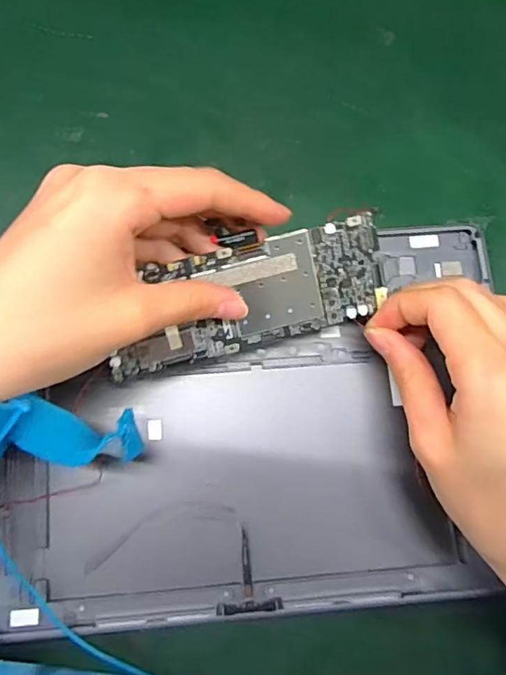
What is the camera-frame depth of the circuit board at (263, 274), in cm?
23.0
